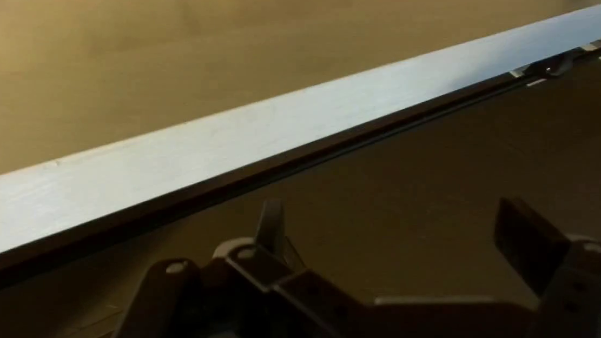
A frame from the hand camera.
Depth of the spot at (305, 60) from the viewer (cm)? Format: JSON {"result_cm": 22.4}
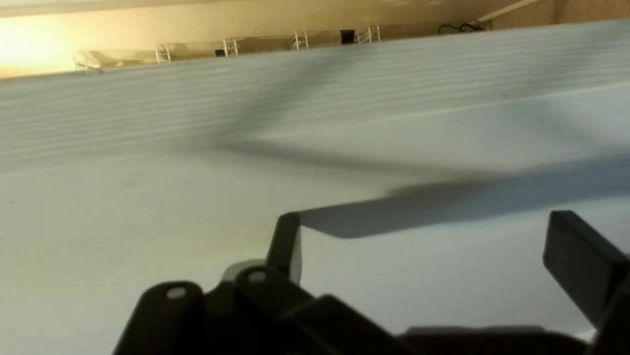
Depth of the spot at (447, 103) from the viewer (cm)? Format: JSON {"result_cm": 14.5}
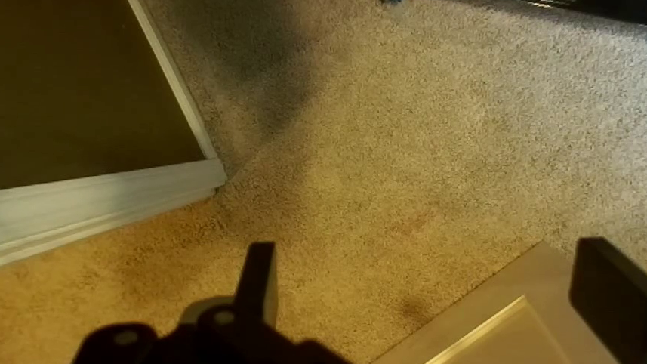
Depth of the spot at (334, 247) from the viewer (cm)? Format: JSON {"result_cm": 133.9}
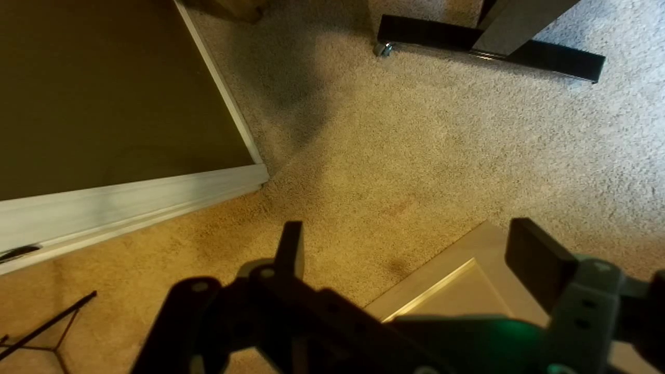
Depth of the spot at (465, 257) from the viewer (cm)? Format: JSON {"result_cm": 111.2}
